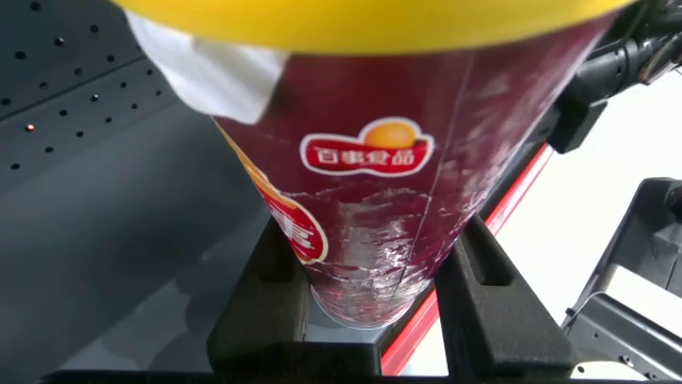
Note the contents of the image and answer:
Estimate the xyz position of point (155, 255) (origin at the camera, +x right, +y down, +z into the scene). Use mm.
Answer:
(-128, 41, 240)

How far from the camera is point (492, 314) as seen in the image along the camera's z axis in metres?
0.073

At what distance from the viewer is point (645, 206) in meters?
0.464

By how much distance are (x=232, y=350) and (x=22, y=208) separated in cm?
26.3

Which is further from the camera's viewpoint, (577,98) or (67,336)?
(577,98)

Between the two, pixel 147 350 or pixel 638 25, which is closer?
pixel 147 350

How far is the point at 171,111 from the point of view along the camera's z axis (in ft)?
1.031

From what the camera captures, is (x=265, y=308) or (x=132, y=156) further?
(x=132, y=156)

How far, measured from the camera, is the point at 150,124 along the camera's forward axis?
301mm

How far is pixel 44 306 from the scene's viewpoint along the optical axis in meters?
0.210

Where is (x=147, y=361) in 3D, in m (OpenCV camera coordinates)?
(-0.116, 0.099, 0.207)

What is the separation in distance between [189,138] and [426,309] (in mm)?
240

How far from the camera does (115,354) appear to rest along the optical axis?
20.5 cm

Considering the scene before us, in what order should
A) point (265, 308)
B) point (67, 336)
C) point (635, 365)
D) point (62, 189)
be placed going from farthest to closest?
point (635, 365) > point (62, 189) > point (67, 336) > point (265, 308)

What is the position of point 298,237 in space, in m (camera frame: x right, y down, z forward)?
(-0.009, 0.008, 0.072)

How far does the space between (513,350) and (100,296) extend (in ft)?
0.798

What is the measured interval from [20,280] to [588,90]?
1.354 ft

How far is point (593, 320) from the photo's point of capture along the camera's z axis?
1.332ft

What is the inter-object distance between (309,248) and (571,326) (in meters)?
0.462

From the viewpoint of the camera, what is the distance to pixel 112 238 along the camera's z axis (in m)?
0.240

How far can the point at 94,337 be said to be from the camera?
20.7 cm

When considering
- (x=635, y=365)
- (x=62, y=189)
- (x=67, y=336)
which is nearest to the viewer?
(x=67, y=336)

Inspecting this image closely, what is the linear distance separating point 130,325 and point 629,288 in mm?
500
